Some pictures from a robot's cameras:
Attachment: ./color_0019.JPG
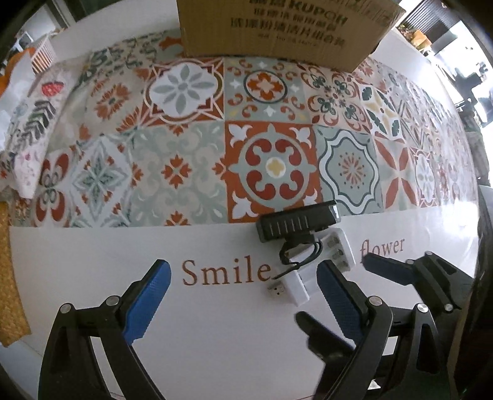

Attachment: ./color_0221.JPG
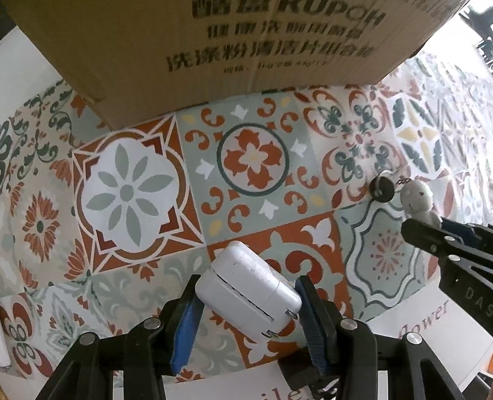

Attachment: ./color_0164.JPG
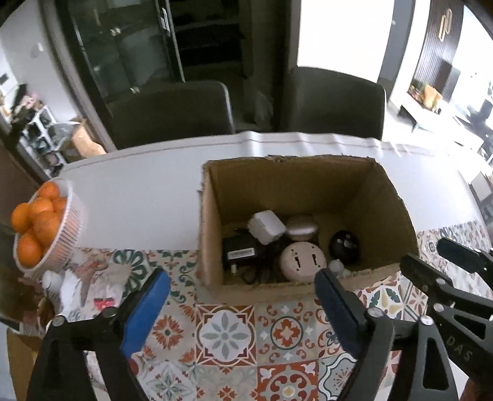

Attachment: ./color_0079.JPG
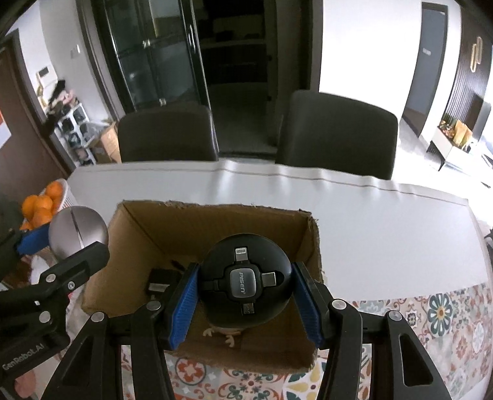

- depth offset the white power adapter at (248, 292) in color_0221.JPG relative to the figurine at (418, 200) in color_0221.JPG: -4.4 centimetres.
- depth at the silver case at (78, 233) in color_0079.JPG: 9.7 centimetres.
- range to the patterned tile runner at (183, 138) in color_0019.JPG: 17.3 centimetres.
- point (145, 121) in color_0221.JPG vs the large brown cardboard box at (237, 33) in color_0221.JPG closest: The large brown cardboard box at (237, 33) in color_0221.JPG.
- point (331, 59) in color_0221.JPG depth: 12.9 centimetres.
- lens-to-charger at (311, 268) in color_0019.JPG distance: 16.5 centimetres.
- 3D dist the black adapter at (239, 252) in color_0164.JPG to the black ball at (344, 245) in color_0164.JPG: 16.4 centimetres.
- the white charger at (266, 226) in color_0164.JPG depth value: 29.1 centimetres.
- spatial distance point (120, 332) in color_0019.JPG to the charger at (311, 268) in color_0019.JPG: 16.2 centimetres.
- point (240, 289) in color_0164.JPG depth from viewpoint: 15.7 centimetres.
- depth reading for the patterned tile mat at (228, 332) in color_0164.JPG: 25.9 centimetres.
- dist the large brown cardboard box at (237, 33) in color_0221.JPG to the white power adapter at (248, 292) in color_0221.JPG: 12.2 centimetres.
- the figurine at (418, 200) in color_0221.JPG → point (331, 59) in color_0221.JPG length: 11.7 centimetres.
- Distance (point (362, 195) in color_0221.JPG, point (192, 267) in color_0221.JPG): 13.9 centimetres.
